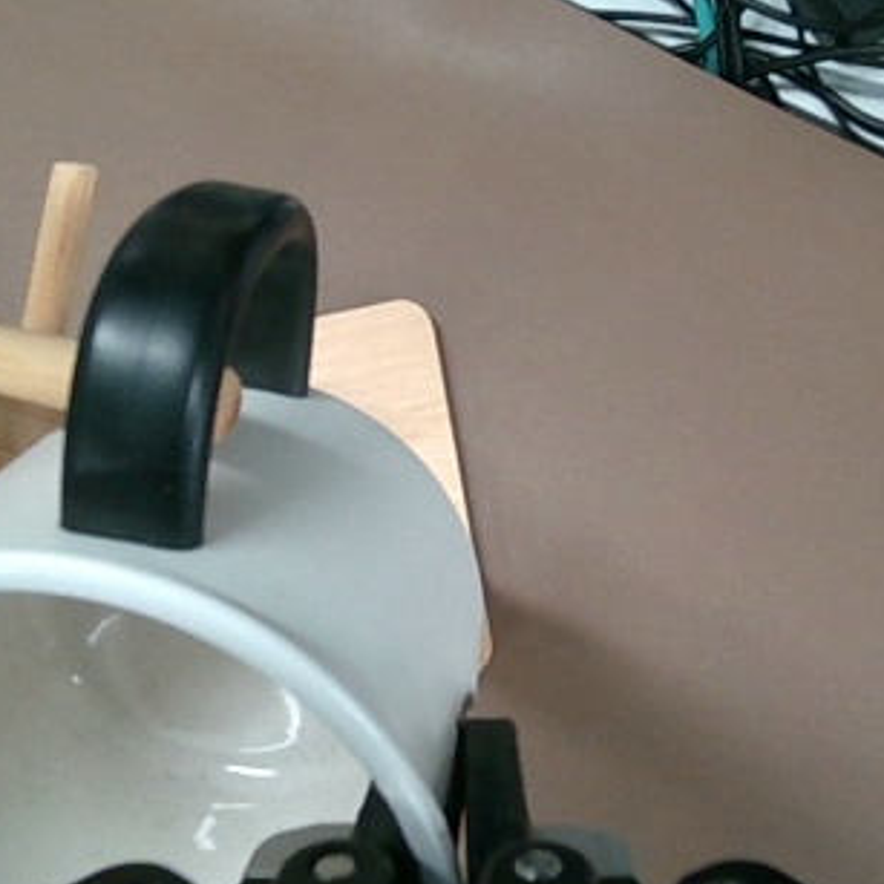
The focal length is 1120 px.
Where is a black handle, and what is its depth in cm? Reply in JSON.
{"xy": [205, 289], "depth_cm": 12.4}
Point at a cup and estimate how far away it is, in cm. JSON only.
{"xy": [102, 669], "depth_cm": 20.3}
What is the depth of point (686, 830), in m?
0.440
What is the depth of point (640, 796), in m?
0.444
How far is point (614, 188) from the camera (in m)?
0.498
